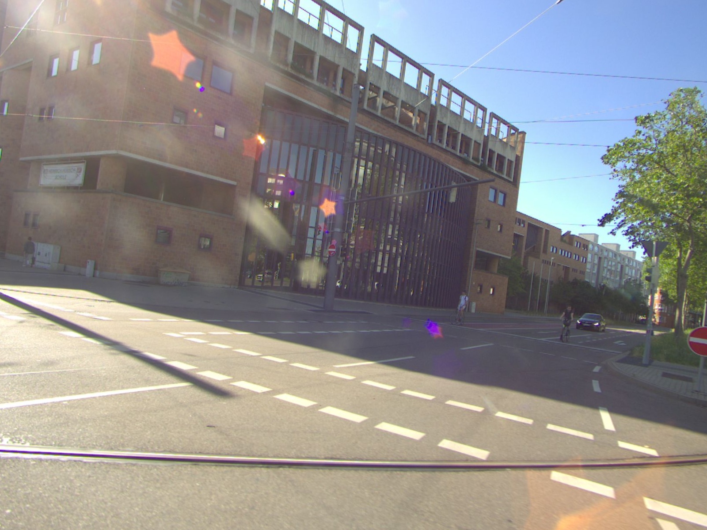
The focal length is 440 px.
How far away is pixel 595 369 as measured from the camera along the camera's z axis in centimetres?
1148

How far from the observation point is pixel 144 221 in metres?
24.3

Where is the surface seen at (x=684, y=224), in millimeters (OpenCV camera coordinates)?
(18719, -2217, 24368)

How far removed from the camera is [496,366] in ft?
33.9

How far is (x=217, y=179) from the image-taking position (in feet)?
87.8

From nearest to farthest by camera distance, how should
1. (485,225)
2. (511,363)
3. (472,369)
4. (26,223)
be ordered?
(472,369) < (511,363) < (26,223) < (485,225)

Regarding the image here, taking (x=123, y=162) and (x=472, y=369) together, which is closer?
(x=472, y=369)

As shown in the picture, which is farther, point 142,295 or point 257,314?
point 142,295

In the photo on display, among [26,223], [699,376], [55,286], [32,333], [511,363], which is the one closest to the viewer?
[32,333]

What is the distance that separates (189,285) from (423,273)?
57.5 feet

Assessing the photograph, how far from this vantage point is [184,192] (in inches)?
1239

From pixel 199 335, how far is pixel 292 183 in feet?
67.4

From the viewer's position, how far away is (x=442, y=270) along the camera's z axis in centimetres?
3709

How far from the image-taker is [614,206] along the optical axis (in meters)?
32.4

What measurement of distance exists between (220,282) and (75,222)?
332 inches

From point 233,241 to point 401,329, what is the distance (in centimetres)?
1471

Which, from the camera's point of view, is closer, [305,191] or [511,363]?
[511,363]

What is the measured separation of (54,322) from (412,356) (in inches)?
311

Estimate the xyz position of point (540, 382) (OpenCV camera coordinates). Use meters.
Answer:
(3.85, 2.33, 8.84)

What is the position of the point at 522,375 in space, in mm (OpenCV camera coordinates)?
(3720, 2333, 9462)

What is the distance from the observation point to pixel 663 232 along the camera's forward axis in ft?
95.0

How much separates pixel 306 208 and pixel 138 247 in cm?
1412

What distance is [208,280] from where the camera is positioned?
2668 centimetres
